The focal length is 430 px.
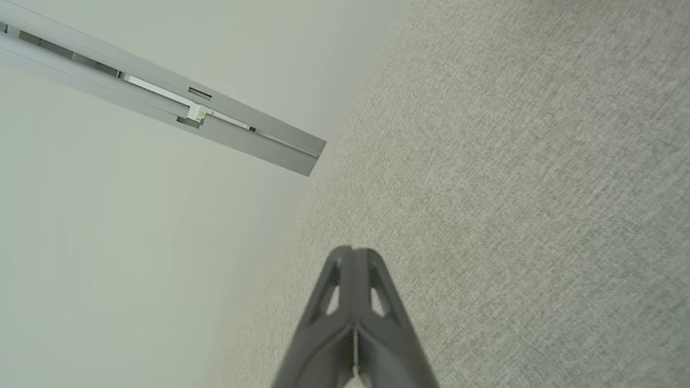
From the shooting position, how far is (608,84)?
0.571 feet

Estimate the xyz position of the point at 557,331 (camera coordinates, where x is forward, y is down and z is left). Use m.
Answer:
(0.155, 0.050, -0.077)

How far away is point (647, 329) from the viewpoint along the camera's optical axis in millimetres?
130

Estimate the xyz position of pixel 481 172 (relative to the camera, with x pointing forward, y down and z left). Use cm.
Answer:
(22.0, -1.1, -6.8)

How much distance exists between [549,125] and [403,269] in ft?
0.36

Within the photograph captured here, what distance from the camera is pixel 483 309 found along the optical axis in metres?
0.19

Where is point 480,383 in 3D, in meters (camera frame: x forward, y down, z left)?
(0.177, 0.079, -0.057)

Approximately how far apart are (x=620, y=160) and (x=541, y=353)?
0.250 feet

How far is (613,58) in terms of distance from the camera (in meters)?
0.18

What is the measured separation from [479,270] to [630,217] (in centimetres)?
6.8

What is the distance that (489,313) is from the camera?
0.19m

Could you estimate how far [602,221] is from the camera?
0.508 ft

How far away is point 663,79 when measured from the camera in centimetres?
15.4

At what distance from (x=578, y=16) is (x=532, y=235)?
4.12 inches

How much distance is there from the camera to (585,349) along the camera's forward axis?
144 millimetres

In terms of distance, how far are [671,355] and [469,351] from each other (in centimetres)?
8.1

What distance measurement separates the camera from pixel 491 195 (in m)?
0.21
